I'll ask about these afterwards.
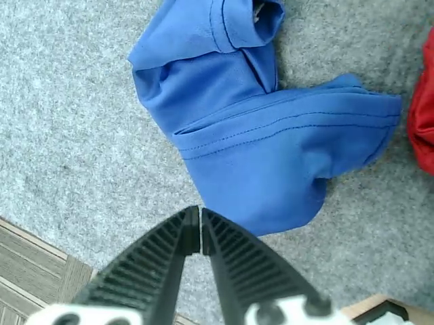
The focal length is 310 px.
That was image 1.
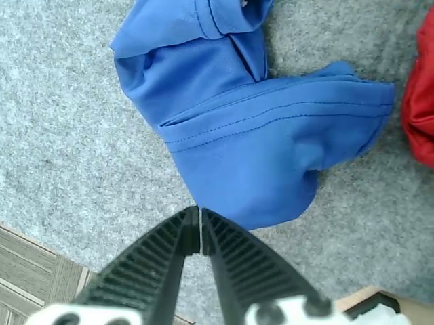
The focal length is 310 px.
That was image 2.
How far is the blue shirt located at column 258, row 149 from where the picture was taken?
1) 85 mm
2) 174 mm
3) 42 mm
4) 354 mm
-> 2) 174 mm
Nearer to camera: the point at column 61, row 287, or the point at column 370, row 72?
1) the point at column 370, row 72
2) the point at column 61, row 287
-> 1) the point at column 370, row 72
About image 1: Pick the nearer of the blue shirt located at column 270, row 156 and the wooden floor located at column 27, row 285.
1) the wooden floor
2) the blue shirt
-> 2) the blue shirt
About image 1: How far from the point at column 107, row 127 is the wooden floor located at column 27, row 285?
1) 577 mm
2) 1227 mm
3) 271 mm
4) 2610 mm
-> 2) 1227 mm
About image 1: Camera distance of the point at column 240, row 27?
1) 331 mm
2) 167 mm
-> 2) 167 mm
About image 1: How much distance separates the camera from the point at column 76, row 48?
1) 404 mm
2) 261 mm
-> 2) 261 mm
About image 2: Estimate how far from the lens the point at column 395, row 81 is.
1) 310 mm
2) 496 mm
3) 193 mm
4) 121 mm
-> 3) 193 mm
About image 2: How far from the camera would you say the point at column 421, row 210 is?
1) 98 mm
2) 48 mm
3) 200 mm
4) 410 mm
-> 3) 200 mm
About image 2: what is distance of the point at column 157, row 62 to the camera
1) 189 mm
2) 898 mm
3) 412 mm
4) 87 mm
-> 1) 189 mm
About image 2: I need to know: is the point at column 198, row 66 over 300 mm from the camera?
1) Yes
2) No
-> 2) No
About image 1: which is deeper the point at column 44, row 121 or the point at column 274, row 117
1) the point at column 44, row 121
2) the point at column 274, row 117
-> 1) the point at column 44, row 121
